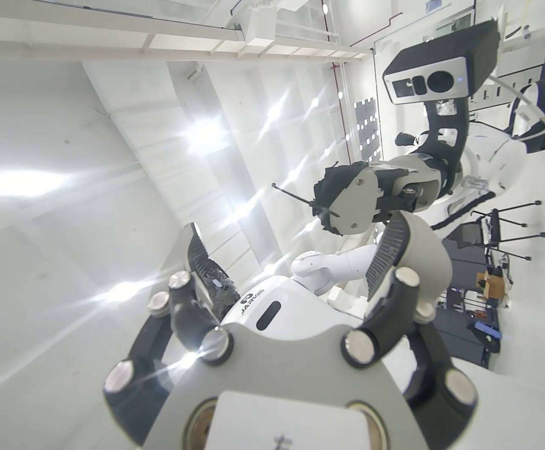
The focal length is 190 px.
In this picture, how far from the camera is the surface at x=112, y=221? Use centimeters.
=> 333.4 centimeters
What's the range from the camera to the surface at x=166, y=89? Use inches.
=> 152.3 inches
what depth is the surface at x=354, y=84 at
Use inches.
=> 263.5 inches
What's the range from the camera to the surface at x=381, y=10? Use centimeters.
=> 496.3 centimeters
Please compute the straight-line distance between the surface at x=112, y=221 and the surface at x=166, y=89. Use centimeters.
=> 277.1 centimeters
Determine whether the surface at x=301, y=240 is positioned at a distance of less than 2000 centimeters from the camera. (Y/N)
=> Y
